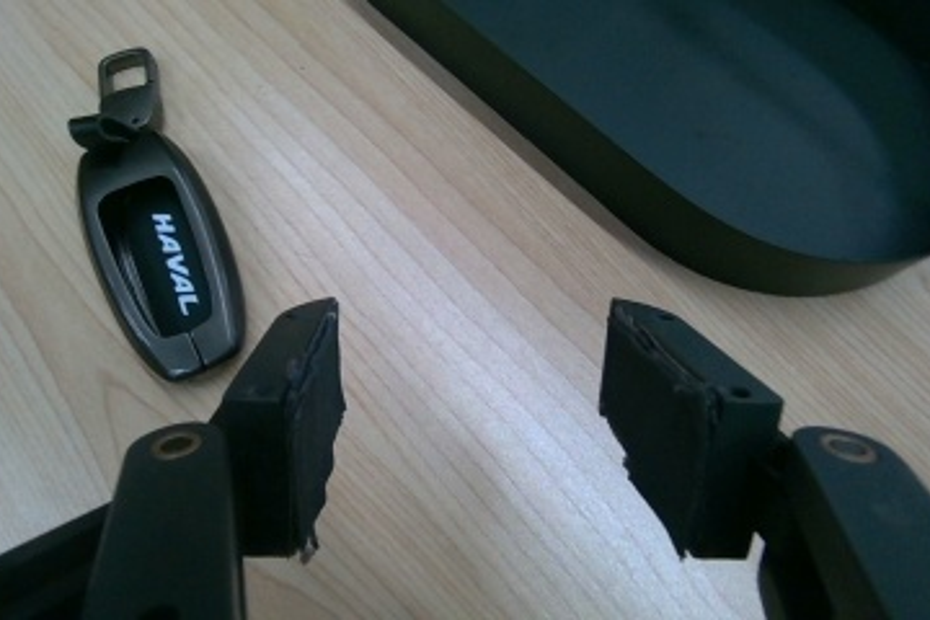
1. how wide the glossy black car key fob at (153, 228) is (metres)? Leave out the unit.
0.039
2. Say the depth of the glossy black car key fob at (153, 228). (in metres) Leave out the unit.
0.178
